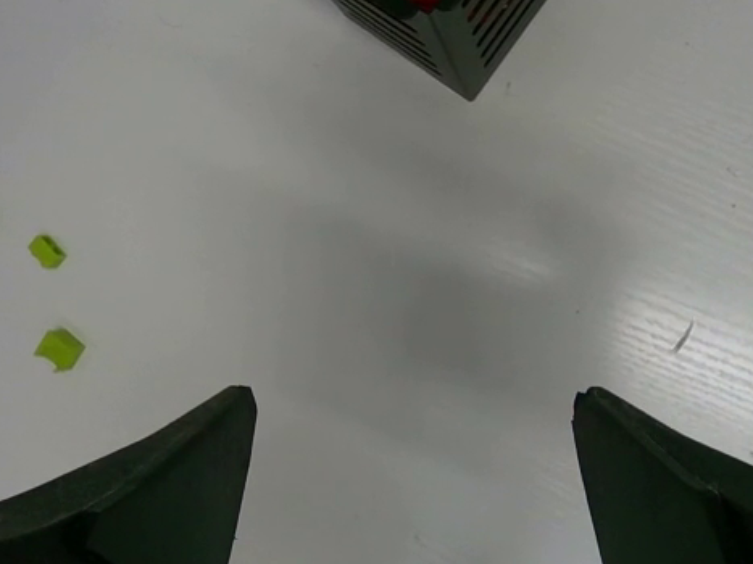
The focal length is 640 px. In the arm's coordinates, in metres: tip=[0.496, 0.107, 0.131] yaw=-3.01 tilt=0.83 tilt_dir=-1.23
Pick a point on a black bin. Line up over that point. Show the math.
Black bin: at (457, 41)
Where the gripper would land: (484, 339)
Offset right in the image ≈ -0.001 m
Offset up in the image ≈ 0.109 m
Image right, in the arm's axes = (cos(yaw), sin(yaw)) = (cos(-3.01), sin(-3.01)) = (-0.991, -0.131)
Image up, in the arm's axes = (-sin(yaw), cos(yaw)) = (0.131, -0.991)
Move = offset right · image right + offset up · image up = -0.001 · (-0.991, -0.131) + 0.109 · (0.131, -0.991) = (0.015, -0.108) m
Target = tip + move = (0.496, 0.107) + (0.015, -0.108) = (0.511, -0.001) m
Length of the move = √(0.015² + (-0.108)²) = 0.109 m
Lined up already (within 0.02 m)? 0.109 ≥ 0.02, so no
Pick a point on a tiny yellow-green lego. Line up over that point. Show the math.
Tiny yellow-green lego: at (60, 347)
Where the gripper would land: (484, 339)
Offset right in the image ≈ -0.219 m
Offset up in the image ≈ -0.007 m
Image right, in the arm's axes = (cos(yaw), sin(yaw)) = (cos(-3.01), sin(-3.01)) = (-0.991, -0.131)
Image up, in the arm's axes = (-sin(yaw), cos(yaw)) = (0.131, -0.991)
Move = offset right · image right + offset up · image up = -0.219 · (-0.991, -0.131) + (-0.007) · (0.131, -0.991) = (0.216, 0.036) m
Target = tip + move = (0.496, 0.107) + (0.216, 0.036) = (0.712, 0.143) m
Length of the move = √(0.216² + 0.036²) = 0.219 m
Lined up already (within 0.02 m)? 0.219 ≥ 0.02, so no
